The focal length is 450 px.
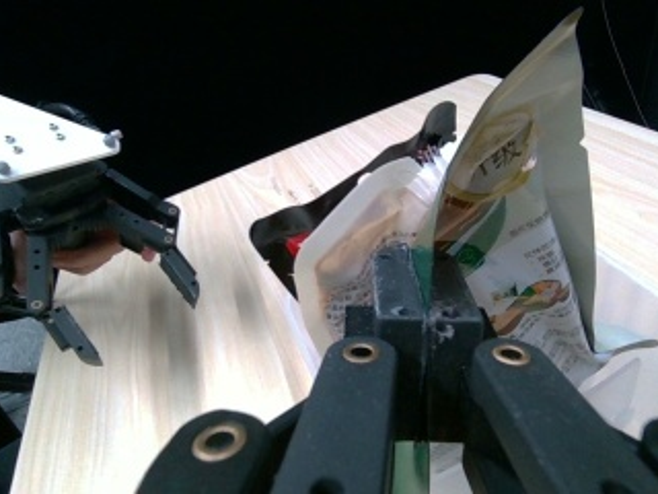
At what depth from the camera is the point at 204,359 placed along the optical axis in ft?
1.141

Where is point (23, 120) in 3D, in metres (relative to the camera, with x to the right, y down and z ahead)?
(-0.163, -0.068, 0.252)

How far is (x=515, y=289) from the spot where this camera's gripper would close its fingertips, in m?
0.043

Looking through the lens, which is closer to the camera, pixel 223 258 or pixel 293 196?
pixel 223 258

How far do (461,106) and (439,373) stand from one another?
0.566 meters

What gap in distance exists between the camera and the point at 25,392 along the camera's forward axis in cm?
128.9

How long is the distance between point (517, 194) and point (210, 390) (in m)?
0.275

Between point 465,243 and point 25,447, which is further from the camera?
point 25,447

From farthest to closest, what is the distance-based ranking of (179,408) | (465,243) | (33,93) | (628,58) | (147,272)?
1. (628,58)
2. (33,93)
3. (147,272)
4. (179,408)
5. (465,243)

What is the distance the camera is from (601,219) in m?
0.345

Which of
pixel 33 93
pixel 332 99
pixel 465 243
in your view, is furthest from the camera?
pixel 332 99

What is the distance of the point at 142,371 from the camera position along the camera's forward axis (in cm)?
35.6

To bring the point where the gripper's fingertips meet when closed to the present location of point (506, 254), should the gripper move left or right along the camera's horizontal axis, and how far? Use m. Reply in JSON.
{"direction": "right", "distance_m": 0.032}

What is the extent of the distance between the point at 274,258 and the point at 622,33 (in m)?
1.439

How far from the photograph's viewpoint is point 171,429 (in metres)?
0.305

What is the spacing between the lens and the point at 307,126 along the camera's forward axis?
1.043 metres

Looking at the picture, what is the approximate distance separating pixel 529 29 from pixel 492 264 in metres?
1.318

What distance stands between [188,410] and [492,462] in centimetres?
28.6

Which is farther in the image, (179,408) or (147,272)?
(147,272)

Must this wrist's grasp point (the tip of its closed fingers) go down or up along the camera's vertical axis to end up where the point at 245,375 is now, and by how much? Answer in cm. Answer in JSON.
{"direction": "down", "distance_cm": 8.5}

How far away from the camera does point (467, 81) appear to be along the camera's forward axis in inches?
25.05

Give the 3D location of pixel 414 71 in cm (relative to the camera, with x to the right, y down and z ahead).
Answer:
(21.3, -43.6, 109.4)

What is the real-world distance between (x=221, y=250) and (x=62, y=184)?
187mm

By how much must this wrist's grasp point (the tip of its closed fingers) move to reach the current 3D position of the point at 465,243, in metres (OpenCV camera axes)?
(0.018, -0.007, 0.005)

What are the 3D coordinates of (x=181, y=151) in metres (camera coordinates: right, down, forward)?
(-0.304, -0.200, 0.962)

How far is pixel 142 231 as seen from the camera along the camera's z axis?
1.030 feet

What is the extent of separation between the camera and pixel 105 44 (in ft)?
2.785
